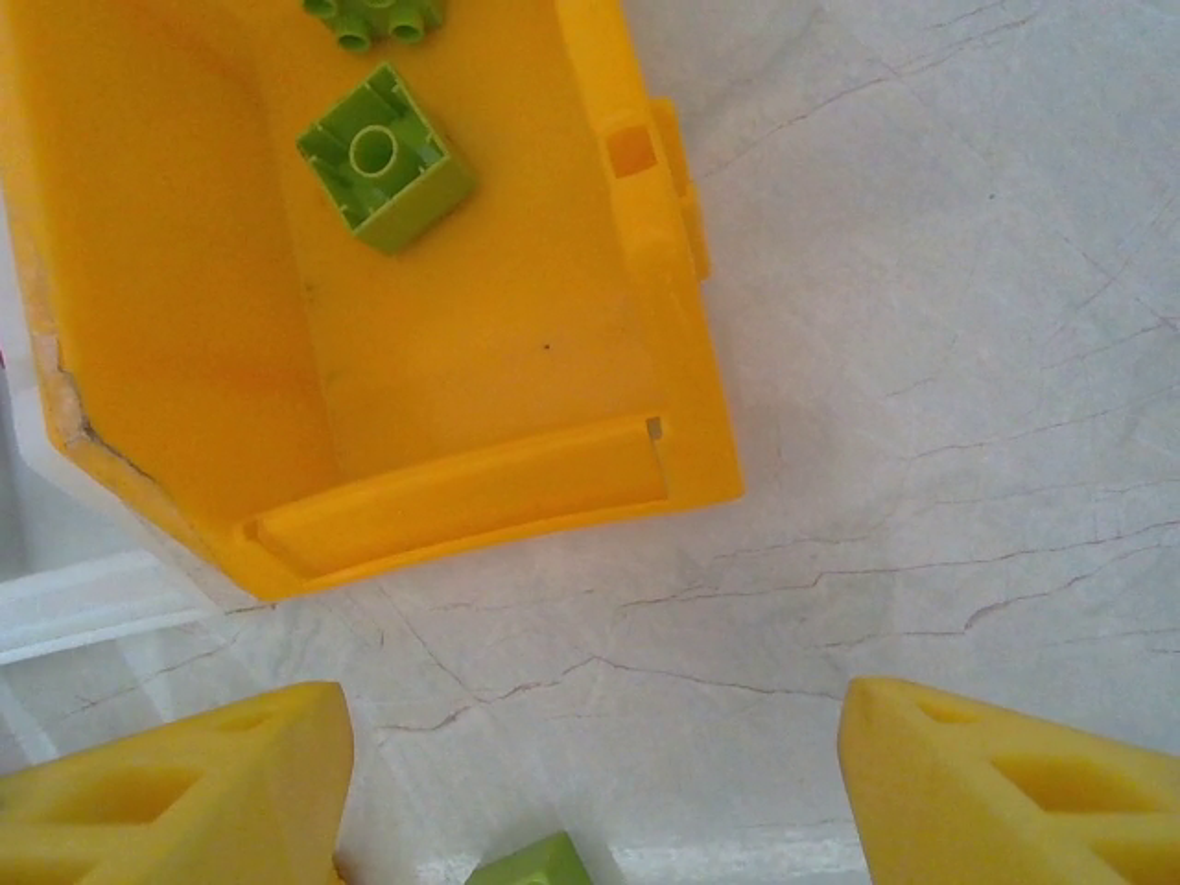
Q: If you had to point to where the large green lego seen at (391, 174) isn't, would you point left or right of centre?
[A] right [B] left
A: A
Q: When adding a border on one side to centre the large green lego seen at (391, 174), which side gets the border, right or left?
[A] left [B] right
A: A
